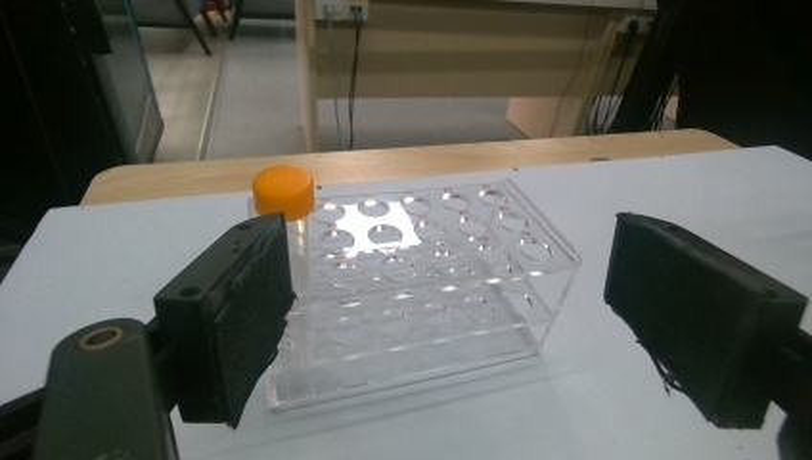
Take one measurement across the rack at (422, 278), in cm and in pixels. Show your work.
Physical span ≈ 10.4 cm
Opposite edges: (397, 191), (432, 375)
Span in the image = sqrt((432 - 397)^2 + (375 - 191)^2) = 187 px
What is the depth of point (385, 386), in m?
0.22
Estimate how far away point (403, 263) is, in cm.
19.4
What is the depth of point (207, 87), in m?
2.43
